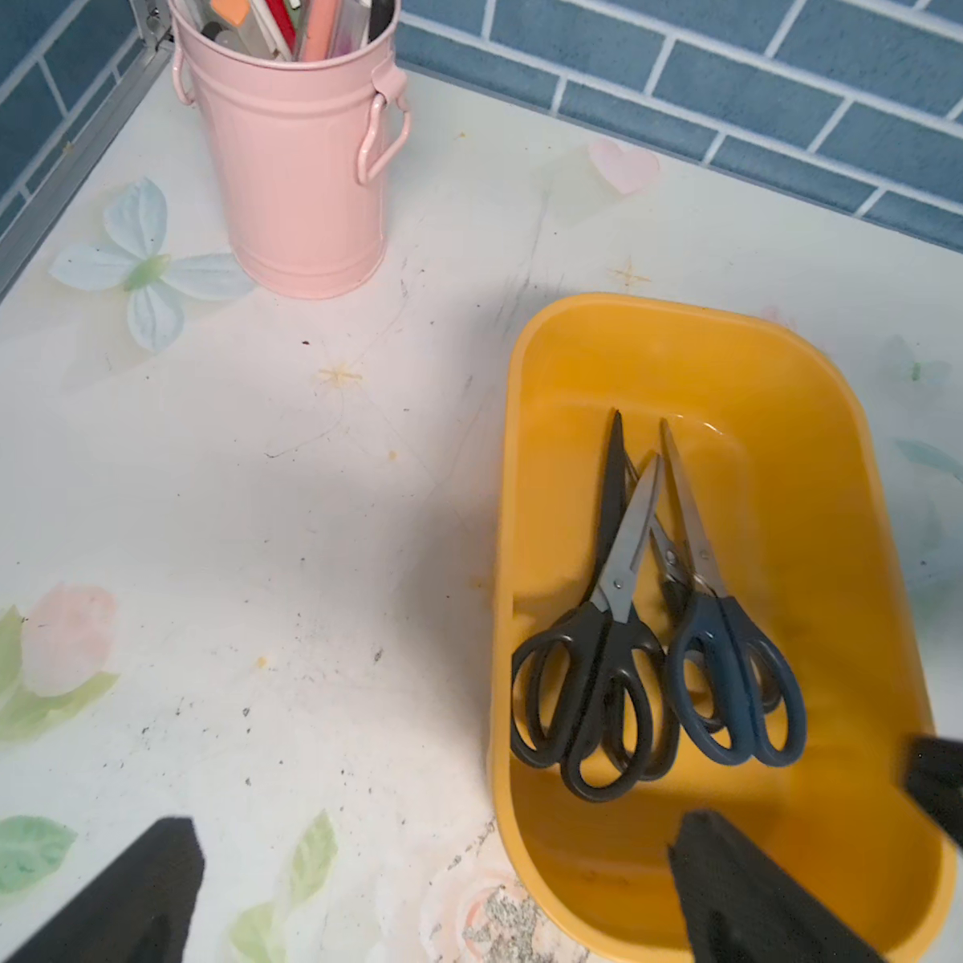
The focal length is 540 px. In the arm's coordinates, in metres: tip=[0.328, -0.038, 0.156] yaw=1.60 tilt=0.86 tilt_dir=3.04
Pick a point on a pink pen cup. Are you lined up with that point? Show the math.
Pink pen cup: pixel (298, 168)
Going straight down, the gripper lands at: (387, 768)
Gap right in the image ≈ -0.051 m
Gap up in the image ≈ 0.235 m
Image right, in the arm's axes = (cos(yaw), sin(yaw)) = (cos(1.60), sin(1.60)) = (-0.029, 1.000)
Image up, in the arm's axes = (-sin(yaw), cos(yaw)) = (-1.000, -0.029)
Move = gap right × image right + gap up × image up = -0.051 × (-0.029, 1.000) + 0.235 × (-1.000, -0.029) = (-0.234, -0.058) m
Goal = tip + move = (0.328, -0.038) + (-0.234, -0.058) = (0.094, -0.096) m
Distance to move = √((-0.234)² + (-0.058)²) = 0.241 m
Lined up (within 0.02 m)? 0.241 ≥ 0.02, so no
